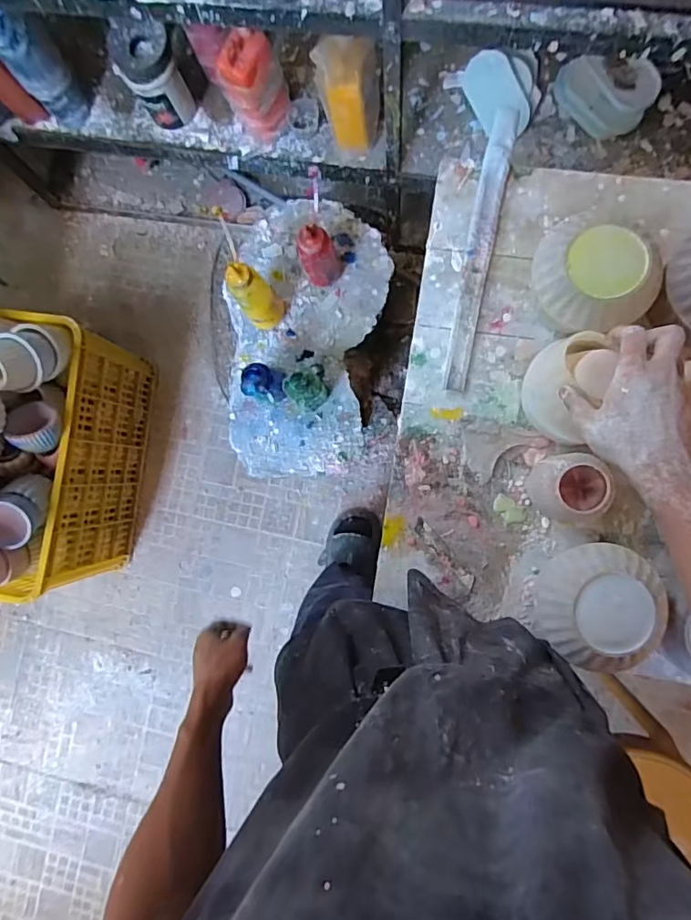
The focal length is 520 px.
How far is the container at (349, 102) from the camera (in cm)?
97.7
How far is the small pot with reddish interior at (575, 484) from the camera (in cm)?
58.6
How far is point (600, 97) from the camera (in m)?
0.970
